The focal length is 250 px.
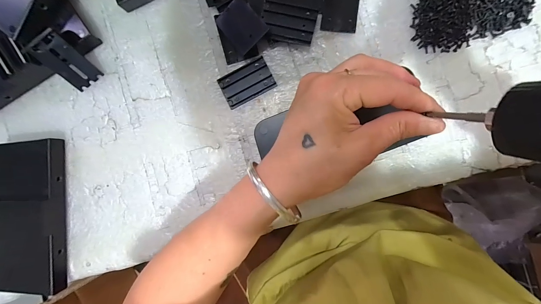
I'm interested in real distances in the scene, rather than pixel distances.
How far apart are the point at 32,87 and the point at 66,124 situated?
0.219 feet

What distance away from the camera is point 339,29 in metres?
0.252

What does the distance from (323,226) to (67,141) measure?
32.1cm

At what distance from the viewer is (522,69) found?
23.7cm

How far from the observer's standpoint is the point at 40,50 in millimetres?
245

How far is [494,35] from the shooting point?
239 mm

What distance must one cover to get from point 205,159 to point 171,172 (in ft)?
0.133

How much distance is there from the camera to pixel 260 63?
0.258 m

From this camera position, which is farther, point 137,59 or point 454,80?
point 137,59

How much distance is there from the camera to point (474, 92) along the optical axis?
9.41 inches

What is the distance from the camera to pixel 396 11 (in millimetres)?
249

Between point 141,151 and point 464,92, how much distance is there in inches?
13.37

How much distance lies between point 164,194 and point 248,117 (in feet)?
0.413

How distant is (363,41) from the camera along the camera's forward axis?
0.253 metres

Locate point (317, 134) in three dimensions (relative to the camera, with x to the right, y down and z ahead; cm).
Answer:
(2.8, -1.0, 14.5)

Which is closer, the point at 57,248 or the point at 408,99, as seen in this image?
the point at 408,99

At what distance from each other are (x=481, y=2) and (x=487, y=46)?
4.2 cm

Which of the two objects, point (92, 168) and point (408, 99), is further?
point (92, 168)

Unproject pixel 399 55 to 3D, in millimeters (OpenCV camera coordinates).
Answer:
(132, -98, 250)

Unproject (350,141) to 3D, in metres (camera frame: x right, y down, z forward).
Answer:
(0.048, -0.006, 0.147)

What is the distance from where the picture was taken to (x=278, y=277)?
11.38 inches

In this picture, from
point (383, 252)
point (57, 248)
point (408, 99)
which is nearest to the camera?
point (408, 99)

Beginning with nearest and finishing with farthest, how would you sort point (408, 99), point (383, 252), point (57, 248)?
1. point (408, 99)
2. point (383, 252)
3. point (57, 248)
